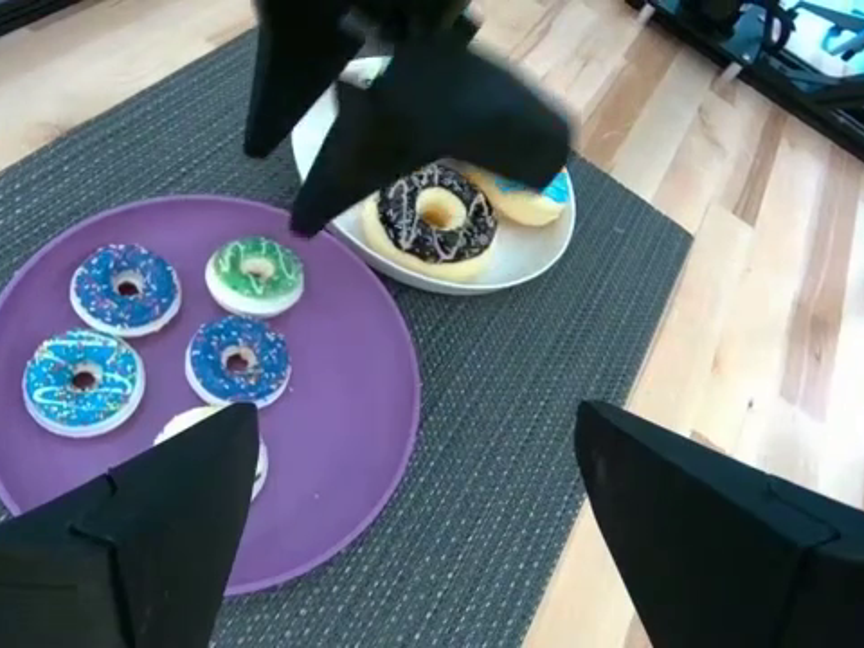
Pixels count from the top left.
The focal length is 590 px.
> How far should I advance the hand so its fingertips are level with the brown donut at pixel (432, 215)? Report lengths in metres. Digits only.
0.250
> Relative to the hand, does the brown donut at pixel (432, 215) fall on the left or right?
right
